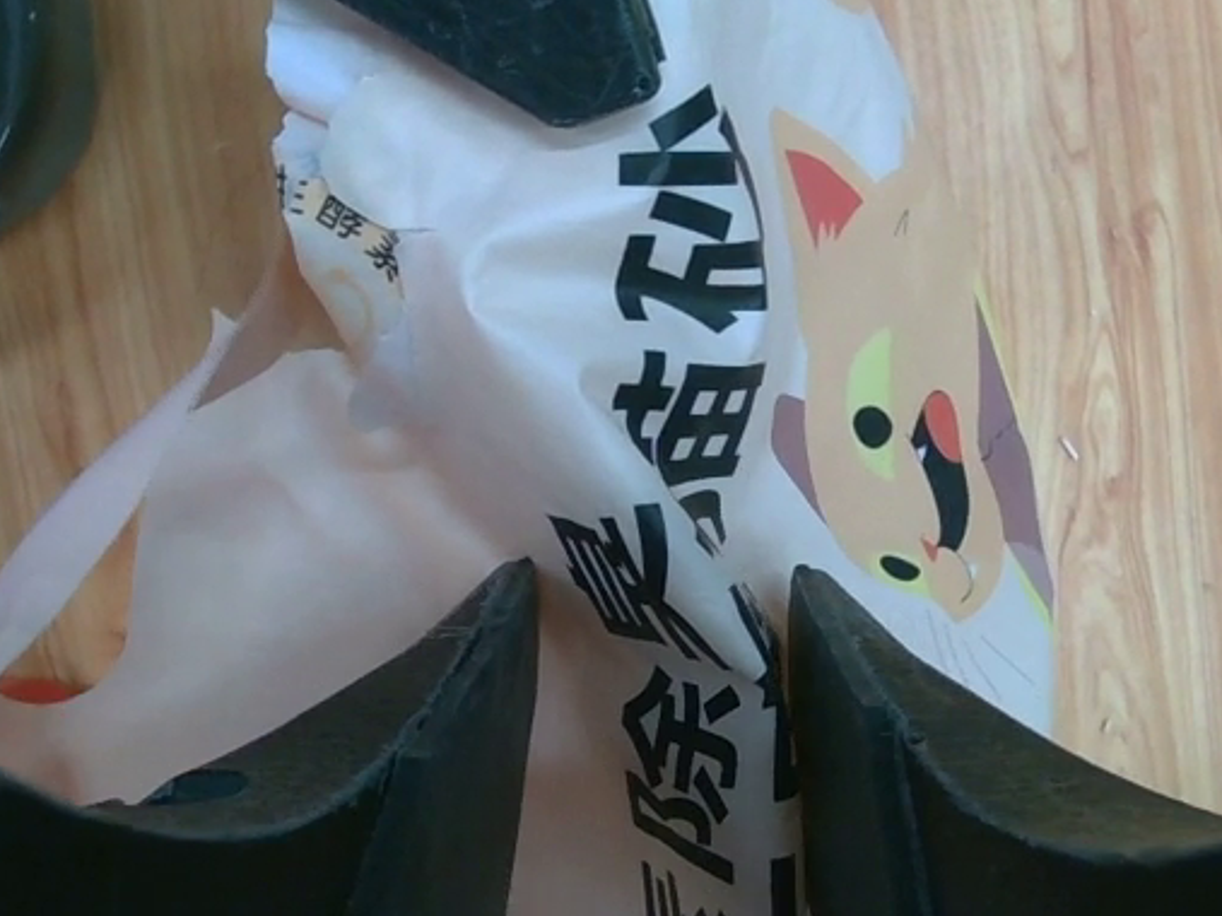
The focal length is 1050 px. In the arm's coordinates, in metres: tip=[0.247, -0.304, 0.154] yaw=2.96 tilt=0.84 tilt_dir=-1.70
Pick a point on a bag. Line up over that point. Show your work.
Bag: at (649, 384)
Spot straight below the gripper: (661, 589)
Error right in the picture ≈ 0.000 m
Error up in the picture ≈ 0.028 m
Picture right, in the arm's axes = (cos(yaw), sin(yaw)) = (cos(2.96), sin(2.96)) = (-0.984, 0.181)
Picture up, in the arm's axes = (-sin(yaw), cos(yaw)) = (-0.181, -0.984)
Move = error right × picture right + error up × picture up = 0.000 × (-0.984, 0.181) + 0.028 × (-0.181, -0.984) = (-0.005, -0.028) m
Target = tip + move = (0.247, -0.304) + (-0.005, -0.028) = (0.242, -0.332) m
Distance to move = √((-0.005)² + (-0.028)²) = 0.028 m
Lined up before moving (within 0.02 m)? 0.028 ≥ 0.02, so no
